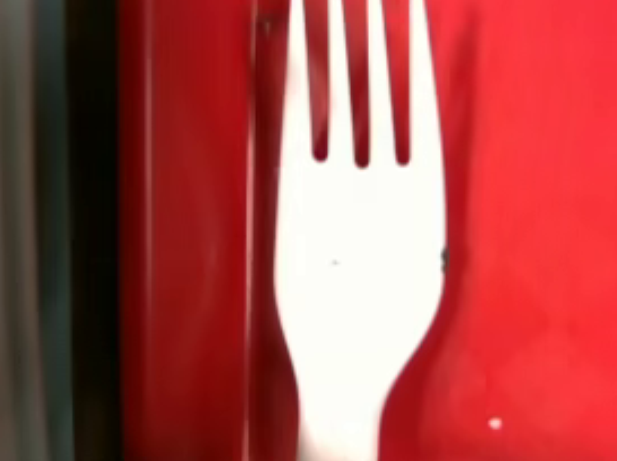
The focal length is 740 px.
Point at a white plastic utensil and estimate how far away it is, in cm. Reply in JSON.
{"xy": [362, 213], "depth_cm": 10.6}
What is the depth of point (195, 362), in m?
0.110
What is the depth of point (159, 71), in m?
0.099
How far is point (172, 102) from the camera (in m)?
0.102
